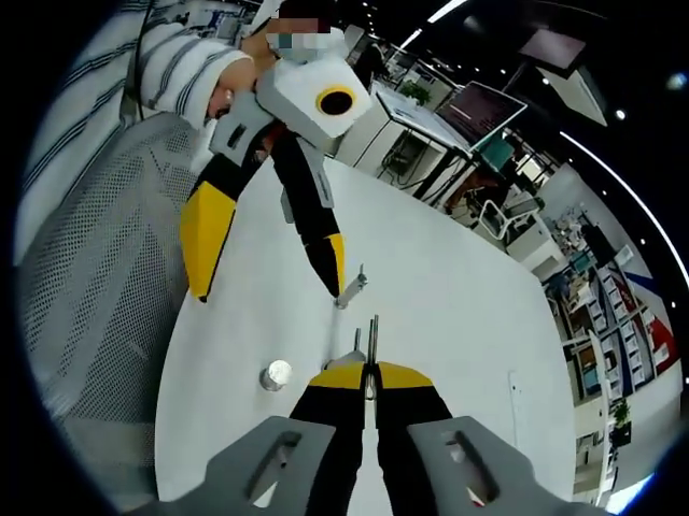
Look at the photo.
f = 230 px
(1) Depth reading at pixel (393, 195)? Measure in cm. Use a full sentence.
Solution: From where the picture was taken, pixel (393, 195) is about 53.7 cm away.
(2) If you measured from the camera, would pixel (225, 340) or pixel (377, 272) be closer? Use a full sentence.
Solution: Between pixel (225, 340) and pixel (377, 272), the one closer to the camera is pixel (225, 340).
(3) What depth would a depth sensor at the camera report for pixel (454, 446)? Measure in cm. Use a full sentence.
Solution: Pixel (454, 446) has a depth from the camera of 4.5 cm.
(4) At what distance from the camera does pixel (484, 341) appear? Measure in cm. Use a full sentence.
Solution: The distance from the camera to pixel (484, 341) is 39.6 cm.
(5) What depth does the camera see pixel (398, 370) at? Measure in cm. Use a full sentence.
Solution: The z-distance from the camera to pixel (398, 370) is 10.0 cm.
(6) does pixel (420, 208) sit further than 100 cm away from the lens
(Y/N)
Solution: N
